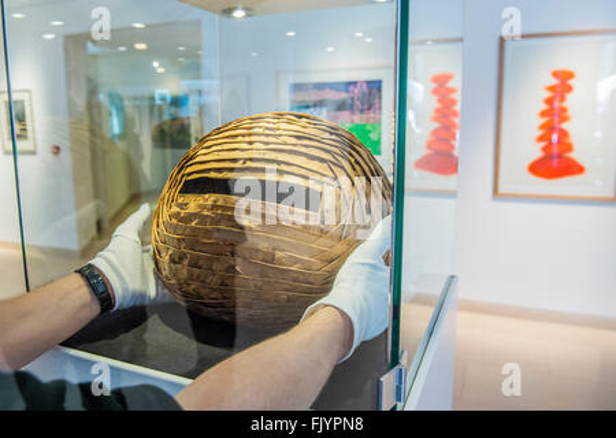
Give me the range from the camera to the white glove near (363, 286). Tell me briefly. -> About 933 mm.
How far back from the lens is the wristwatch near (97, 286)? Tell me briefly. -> The wristwatch near (97, 286) sits about 960 mm away.
